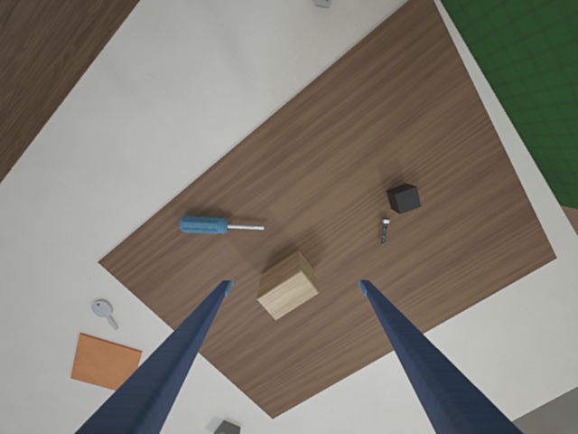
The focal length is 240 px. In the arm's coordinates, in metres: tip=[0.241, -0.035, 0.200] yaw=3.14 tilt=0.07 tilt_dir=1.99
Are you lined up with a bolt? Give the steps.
Bolt: at (384, 229)
Spot straight below the gripper: (291, 230)
Gap right in the picture ≈ 0.106 m
Gap up in the picture ≈ 0.002 m
Picture right, in the arm's axes = (cos(yaw), sin(yaw)) = (cos(3.14), sin(3.14)) = (-1.000, 0.002)
Picture up, in the arm's axes = (-sin(yaw), cos(yaw)) = (-0.002, -1.000)
Move = gap right · picture right + gap up · picture up = 0.106 · (-1.000, 0.002) + 0.002 · (-0.002, -1.000) = (-0.106, -0.002) m
Target = tip + move = (0.241, -0.035) + (-0.106, -0.002) = (0.135, -0.037) m
Length of the move = √((-0.106)² + (-0.002)²) = 0.106 m
Lined up (within 0.02 m)? 0.106 ≥ 0.02, so no
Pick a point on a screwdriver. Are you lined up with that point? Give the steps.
Screwdriver: at (209, 225)
Spot straight below the gripper: (291, 230)
Gap right in the picture ≈ -0.089 m
Gap up in the picture ≈ 0.014 m
Picture right, in the arm's axes = (cos(yaw), sin(yaw)) = (cos(3.14), sin(3.14)) = (-1.000, 0.002)
Picture up, in the arm's axes = (-sin(yaw), cos(yaw)) = (-0.002, -1.000)
Move = gap right · picture right + gap up · picture up = -0.089 · (-1.000, 0.002) + 0.014 · (-0.002, -1.000) = (0.089, -0.014) m
Target = tip + move = (0.241, -0.035) + (0.089, -0.014) = (0.330, -0.049) m
Length of the move = √(0.089² + (-0.014)²) = 0.090 m
Lined up (within 0.02 m)? 0.090 ≥ 0.02, so no
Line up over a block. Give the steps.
Block: at (287, 286)
Spot straight below the gripper: (291, 230)
Gap right in the picture ≈ -0.006 m
Gap up in the picture ≈ -0.043 m
Picture right, in the arm's axes = (cos(yaw), sin(yaw)) = (cos(3.14), sin(3.14)) = (-1.000, 0.002)
Picture up, in the arm's axes = (-sin(yaw), cos(yaw)) = (-0.002, -1.000)
Move = gap right · picture right + gap up · picture up = -0.006 · (-1.000, 0.002) + (-0.043) · (-0.002, -1.000) = (0.006, 0.043) m
Target = tip + move = (0.241, -0.035) + (0.006, 0.043) = (0.247, 0.008) m
Length of the move = √(0.006² + 0.043²) = 0.043 m
Already lined up (within 0.02 m)? 0.043 ≥ 0.02, so no
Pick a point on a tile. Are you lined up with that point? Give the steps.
Tile: at (103, 362)
Spot straight below the gripper: (291, 230)
Gap right in the picture ≈ -0.267 m
Gap up in the picture ≈ -0.189 m
Picture right, in the arm's axes = (cos(yaw), sin(yaw)) = (cos(3.14), sin(3.14)) = (-1.000, 0.002)
Picture up, in the arm's axes = (-sin(yaw), cos(yaw)) = (-0.002, -1.000)
Move = gap right · picture right + gap up · picture up = -0.267 · (-1.000, 0.002) + (-0.189) · (-0.002, -1.000) = (0.267, 0.188) m
Target = tip + move = (0.241, -0.035) + (0.267, 0.188) = (0.508, 0.153) m
Length of the move = √(0.267² + 0.188²) = 0.327 m
Lined up (within 0.02 m)? 0.327 ≥ 0.02, so no
